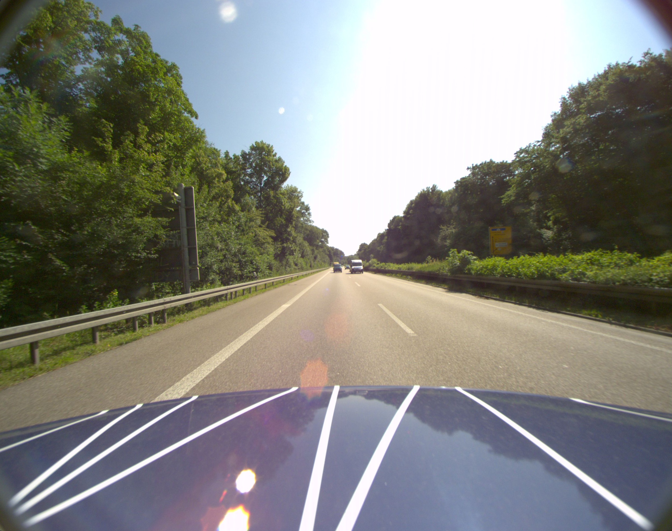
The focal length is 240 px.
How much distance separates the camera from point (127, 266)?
762cm

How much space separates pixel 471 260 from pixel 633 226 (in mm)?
19595

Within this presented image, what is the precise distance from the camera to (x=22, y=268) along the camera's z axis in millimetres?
5201

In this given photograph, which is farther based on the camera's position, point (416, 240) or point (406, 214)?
point (406, 214)

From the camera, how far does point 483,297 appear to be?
1021 cm

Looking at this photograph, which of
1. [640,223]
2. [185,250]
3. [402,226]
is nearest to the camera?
[185,250]

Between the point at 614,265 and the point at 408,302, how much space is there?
6.18 meters

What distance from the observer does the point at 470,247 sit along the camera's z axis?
1619 inches

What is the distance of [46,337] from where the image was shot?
13.6ft

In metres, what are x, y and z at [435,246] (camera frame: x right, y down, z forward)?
(23.54, -5.05, 56.41)

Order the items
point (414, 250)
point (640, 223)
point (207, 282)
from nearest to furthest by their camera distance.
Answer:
point (207, 282) → point (640, 223) → point (414, 250)

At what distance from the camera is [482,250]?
129ft

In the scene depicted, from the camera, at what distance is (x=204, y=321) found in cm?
761

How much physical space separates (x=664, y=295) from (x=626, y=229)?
24.5 meters

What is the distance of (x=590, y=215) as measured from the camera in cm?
2464

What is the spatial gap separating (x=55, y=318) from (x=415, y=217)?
7035 centimetres

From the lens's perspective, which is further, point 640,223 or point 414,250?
point 414,250

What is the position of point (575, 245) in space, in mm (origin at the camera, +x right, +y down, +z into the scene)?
(24589, -2363, 24306)

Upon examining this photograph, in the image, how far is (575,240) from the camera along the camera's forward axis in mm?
24089

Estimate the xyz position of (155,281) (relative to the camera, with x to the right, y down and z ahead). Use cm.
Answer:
(-683, 50, 887)

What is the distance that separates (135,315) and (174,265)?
336 cm

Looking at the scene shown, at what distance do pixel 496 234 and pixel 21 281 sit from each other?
135 ft

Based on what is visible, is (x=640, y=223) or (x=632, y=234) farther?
(x=632, y=234)
